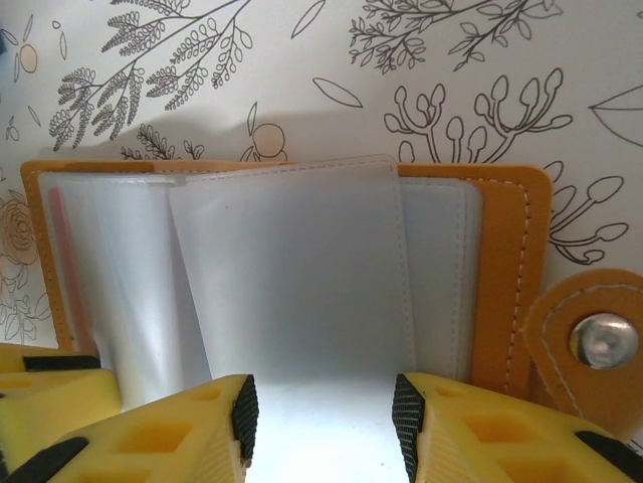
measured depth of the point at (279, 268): 10 centimetres.
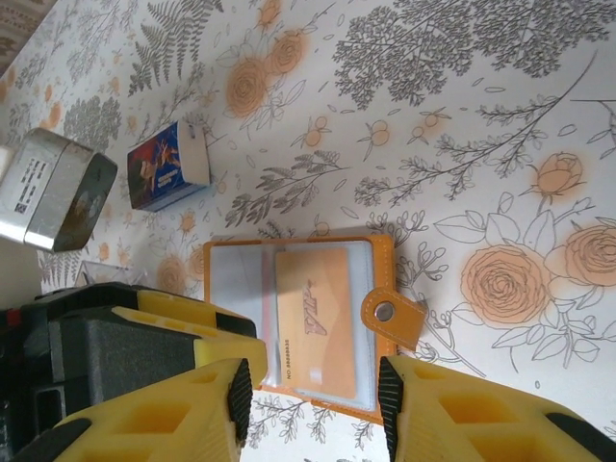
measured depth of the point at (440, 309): 20 centimetres.
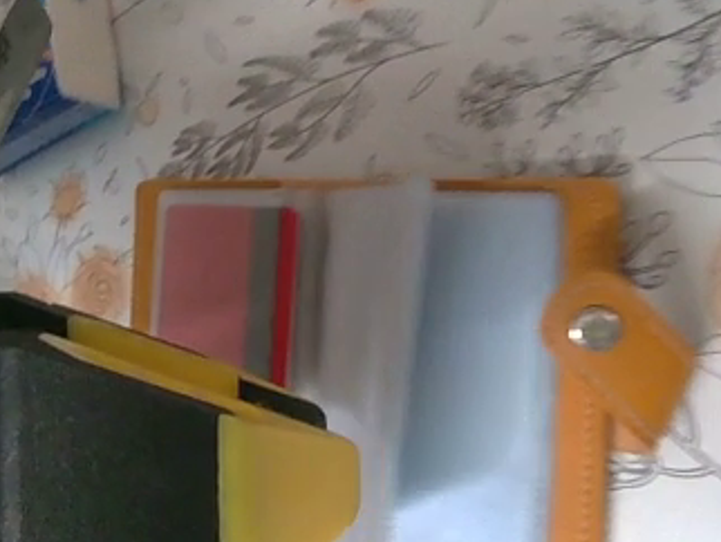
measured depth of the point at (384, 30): 24 centimetres.
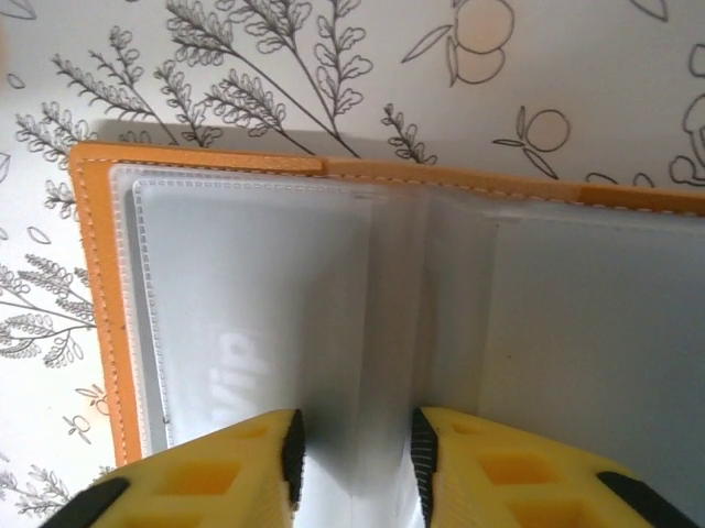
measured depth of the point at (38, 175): 10 centimetres.
